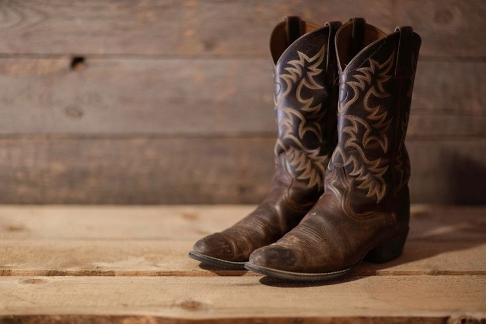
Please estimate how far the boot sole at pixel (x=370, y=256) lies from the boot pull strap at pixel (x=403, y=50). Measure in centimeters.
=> Roughly 31.8 cm.
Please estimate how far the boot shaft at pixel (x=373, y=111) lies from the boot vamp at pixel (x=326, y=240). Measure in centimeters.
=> Roughly 20.2 cm.
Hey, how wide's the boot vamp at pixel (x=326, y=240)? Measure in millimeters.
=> Approximately 101 mm.
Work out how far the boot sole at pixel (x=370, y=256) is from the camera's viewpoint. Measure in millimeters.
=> The boot sole at pixel (x=370, y=256) sits about 1202 mm away.
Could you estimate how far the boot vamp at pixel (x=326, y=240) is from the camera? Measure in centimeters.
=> Approximately 112.9 cm.
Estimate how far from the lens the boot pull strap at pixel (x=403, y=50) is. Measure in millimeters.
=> It's roughly 1141 mm from the lens.
